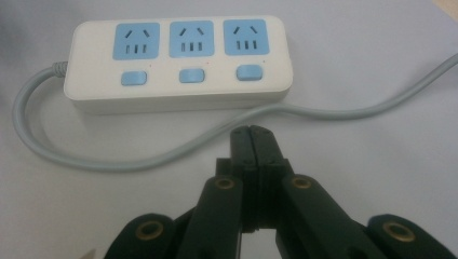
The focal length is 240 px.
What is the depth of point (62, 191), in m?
0.172
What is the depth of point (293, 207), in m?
0.065
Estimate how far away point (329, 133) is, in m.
0.191
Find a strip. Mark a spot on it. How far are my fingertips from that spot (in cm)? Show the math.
Where the fingertips would meet: pixel (247, 143), depth: about 11.2 cm
Strip: pixel (178, 59), depth: about 17.5 cm
Forward = object depth - fingertip depth = 17.5 - 11.2 = 6.3 cm
Right of the fingertips: about -4.6 cm
Down from the fingertips: about -5.8 cm
Distance = sqrt(forward^2 + right^2 + down^2) = sqrt(6.3^2 + (-4.6)^2 + (-5.8)^2) = 9.7 cm
